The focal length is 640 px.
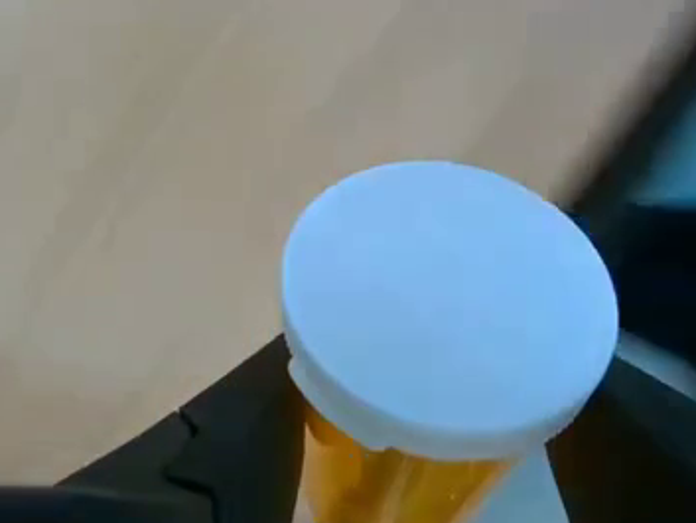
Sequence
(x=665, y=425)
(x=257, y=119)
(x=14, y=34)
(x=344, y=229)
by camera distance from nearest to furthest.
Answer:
(x=665, y=425) → (x=344, y=229) → (x=14, y=34) → (x=257, y=119)

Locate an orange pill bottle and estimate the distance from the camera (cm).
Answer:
[438, 370], 9.0 cm

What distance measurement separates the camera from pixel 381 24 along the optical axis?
198 mm

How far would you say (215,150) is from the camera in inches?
7.69

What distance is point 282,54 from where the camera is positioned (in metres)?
0.19

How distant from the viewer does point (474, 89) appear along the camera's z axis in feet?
0.71

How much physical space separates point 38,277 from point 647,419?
175mm

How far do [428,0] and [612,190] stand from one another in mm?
106

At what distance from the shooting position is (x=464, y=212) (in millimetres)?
107

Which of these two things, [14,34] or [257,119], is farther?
[257,119]

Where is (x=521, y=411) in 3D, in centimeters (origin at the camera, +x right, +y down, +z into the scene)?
(2.3, 2.0, 8.7)

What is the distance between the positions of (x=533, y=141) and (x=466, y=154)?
0.089ft

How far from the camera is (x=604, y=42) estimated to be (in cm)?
22.6

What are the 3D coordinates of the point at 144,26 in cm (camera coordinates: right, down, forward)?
(-5.7, -6.6, 17.7)

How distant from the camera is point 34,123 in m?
0.18

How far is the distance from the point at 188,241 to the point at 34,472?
9.4 cm

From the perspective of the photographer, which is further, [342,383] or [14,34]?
[14,34]

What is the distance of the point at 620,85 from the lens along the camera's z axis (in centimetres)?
23.4

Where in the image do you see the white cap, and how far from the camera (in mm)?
[446, 324], 94 mm
